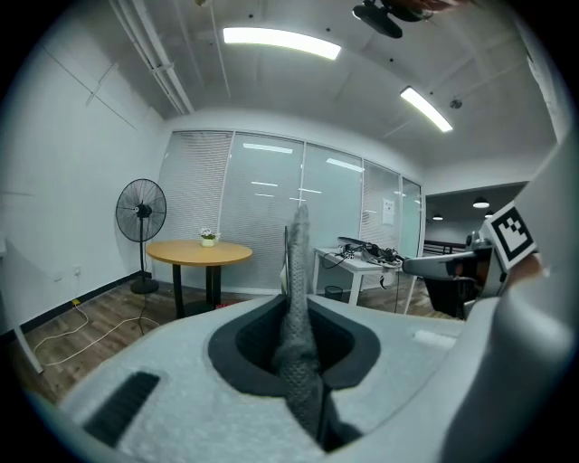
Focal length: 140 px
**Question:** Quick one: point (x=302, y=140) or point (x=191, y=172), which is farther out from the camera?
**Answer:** Point (x=302, y=140)

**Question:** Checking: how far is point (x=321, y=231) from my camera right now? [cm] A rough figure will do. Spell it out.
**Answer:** Two hundred three centimetres

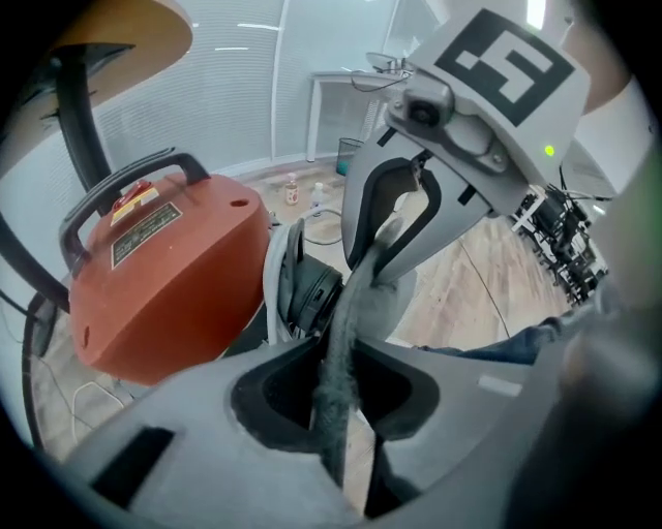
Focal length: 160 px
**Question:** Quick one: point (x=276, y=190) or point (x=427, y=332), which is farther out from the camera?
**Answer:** Point (x=276, y=190)

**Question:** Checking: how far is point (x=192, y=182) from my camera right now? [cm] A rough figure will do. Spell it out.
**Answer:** Ten centimetres

